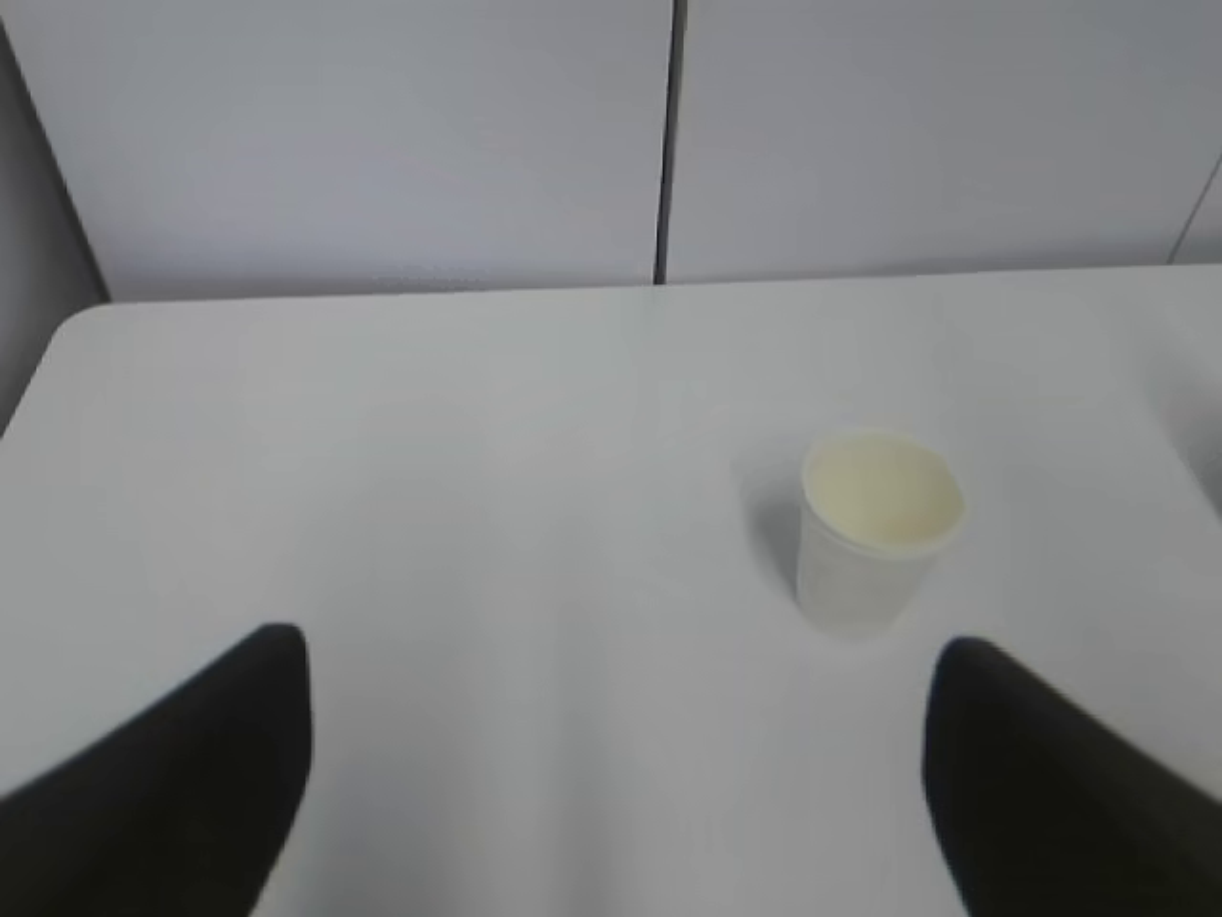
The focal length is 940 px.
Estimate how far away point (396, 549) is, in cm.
49.7
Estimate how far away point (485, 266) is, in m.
0.661
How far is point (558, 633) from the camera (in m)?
0.461
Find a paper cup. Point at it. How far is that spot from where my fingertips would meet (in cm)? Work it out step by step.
Where the fingertips would meet: at (628, 674), depth ≈ 12.0 cm
Paper cup: at (884, 507), depth ≈ 46.9 cm
Forward = object depth - fingertip depth = 46.9 - 12.0 = 34.9 cm
Right of the fingertips ≈ 13.4 cm
Down from the fingertips ≈ 0.8 cm
Straight-line distance = sqrt(forward^2 + right^2 + down^2) = sqrt(34.9^2 + 13.4^2 + 0.8^2) = 37.4 cm
